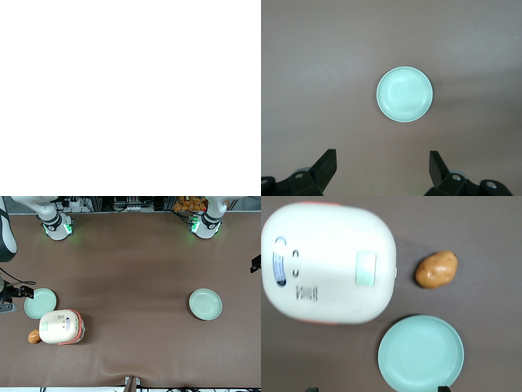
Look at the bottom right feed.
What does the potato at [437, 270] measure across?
9.0 cm
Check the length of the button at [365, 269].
4.5 cm
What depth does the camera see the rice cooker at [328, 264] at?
26.5 cm
